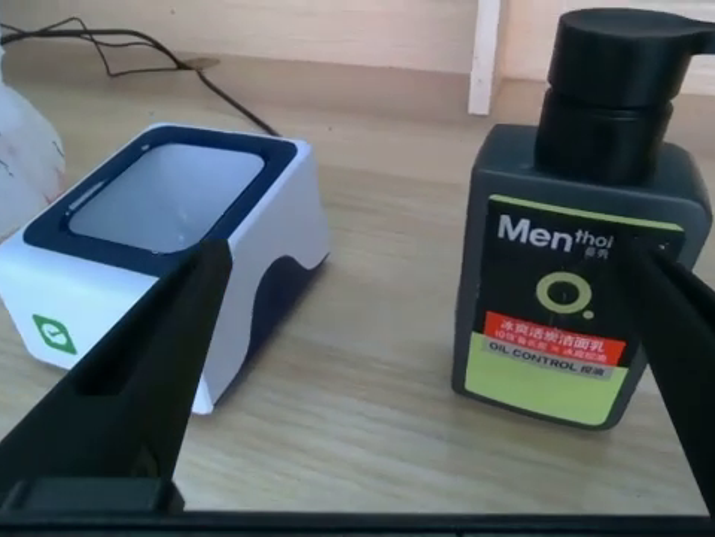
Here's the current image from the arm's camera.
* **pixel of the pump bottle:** (575, 299)
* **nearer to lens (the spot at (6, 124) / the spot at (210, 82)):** The spot at (6, 124)
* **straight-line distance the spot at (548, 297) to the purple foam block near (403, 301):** Can't see any purple foam block
